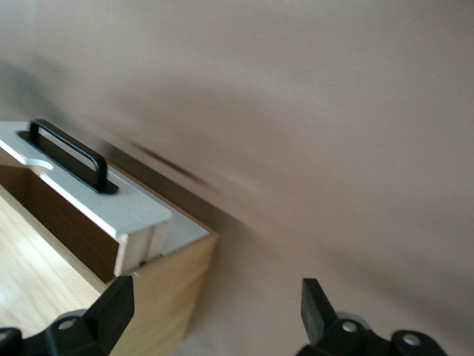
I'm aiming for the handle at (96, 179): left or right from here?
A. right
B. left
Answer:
B
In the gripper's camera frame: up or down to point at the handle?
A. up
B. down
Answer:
A
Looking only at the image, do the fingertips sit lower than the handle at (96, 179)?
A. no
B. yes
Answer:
B
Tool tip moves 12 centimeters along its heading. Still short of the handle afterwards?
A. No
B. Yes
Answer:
B
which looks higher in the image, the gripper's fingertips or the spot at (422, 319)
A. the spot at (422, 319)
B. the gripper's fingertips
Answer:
B
